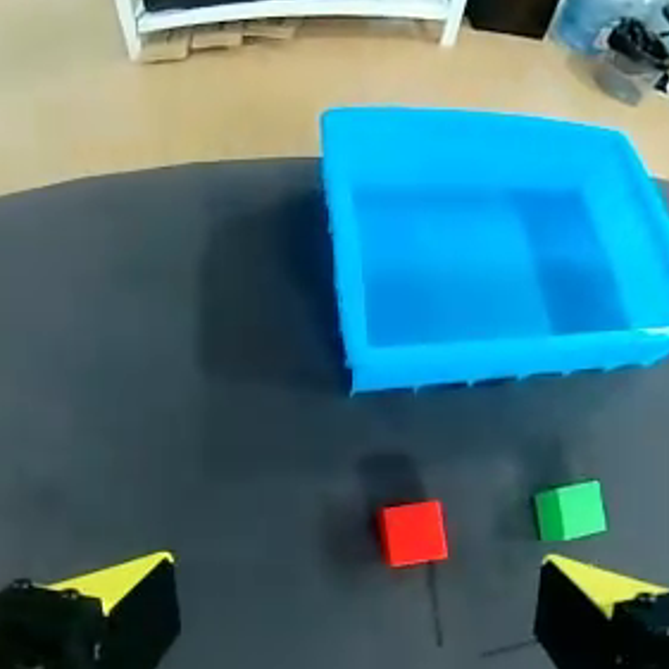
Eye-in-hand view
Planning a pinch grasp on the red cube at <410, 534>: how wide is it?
35 mm wide.

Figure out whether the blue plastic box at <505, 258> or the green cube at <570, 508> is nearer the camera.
Closer: the green cube

